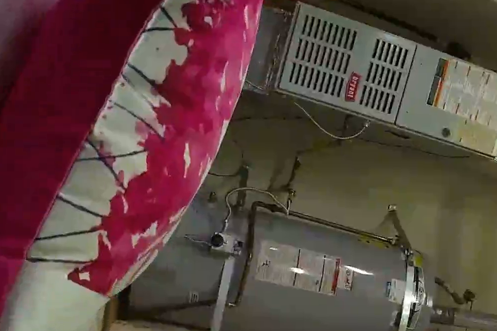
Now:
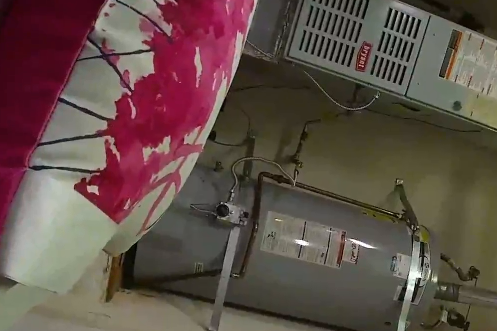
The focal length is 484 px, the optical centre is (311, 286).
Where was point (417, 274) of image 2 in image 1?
[412, 299]
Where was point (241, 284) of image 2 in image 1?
[236, 314]
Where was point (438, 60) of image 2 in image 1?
[426, 88]
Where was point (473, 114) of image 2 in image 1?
[462, 140]
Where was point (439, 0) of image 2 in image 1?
[426, 29]
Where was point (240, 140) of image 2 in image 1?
[234, 171]
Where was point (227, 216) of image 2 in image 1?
[222, 246]
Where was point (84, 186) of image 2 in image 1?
moved
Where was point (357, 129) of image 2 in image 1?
[349, 158]
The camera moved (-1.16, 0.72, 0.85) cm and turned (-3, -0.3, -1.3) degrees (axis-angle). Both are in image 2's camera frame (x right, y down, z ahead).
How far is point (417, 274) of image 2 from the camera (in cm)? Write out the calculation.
Same point in image 1: (412, 299)
Lens distortion: small
With the camera's turn undone = (412, 299) rotated by (3, 0.3, 1.3) degrees = (415, 276)
Parallax in x = 415 − 417 = -2 px, too small to triangulate
Estimated depth ≈ 231.9 cm
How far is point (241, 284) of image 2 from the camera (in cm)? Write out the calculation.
Same point in image 1: (236, 314)
Lens distortion: small
With the camera's turn undone = (236, 314) rotated by (3, 0.3, 1.3) degrees = (238, 287)
Parallax in x = 238 − 241 = -3 px, too small to triangulate
Estimated depth ≈ 220.3 cm
